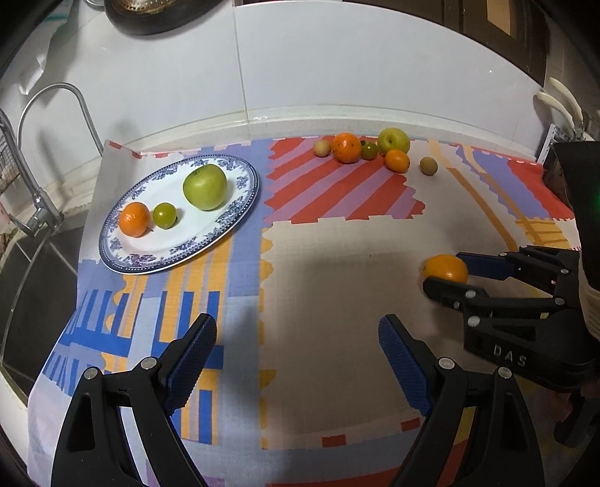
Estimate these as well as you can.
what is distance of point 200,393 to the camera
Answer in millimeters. ~124 mm
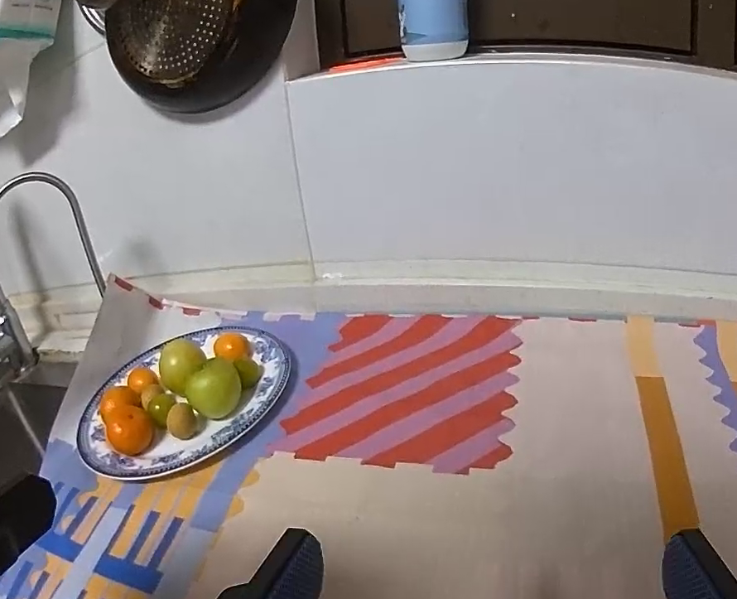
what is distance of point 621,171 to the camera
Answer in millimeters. ~385 mm
